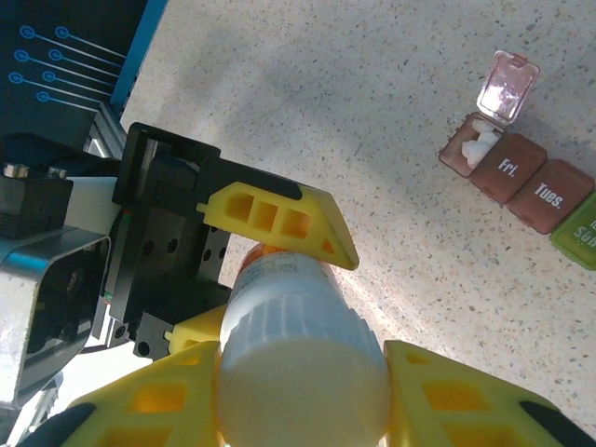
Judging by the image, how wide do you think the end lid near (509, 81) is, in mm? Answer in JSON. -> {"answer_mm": 25}
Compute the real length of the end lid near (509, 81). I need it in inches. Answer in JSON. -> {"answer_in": 1.5}
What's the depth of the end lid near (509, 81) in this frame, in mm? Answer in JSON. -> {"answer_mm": 209}
